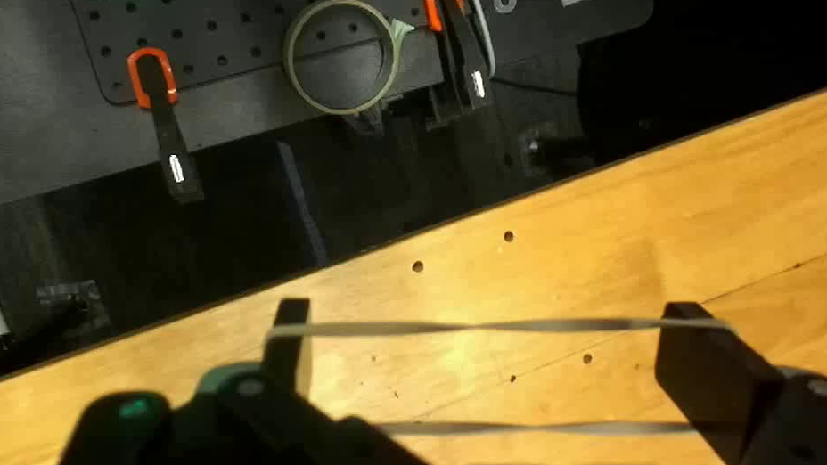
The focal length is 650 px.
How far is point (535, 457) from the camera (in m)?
0.578
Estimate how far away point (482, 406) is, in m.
0.560
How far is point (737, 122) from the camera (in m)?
0.579
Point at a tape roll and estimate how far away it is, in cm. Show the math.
Pixel: (394, 29)
Endpoints: (288, 29), (393, 82)
Size in pixels = √((393 - 288)² + (82 - 29)²) = 118 px
Physical size ≈ 9.0 cm
Distance from the camera = focal length × physical size / size in pixels = 650 × 9.0 / 118 = 49.6 cm
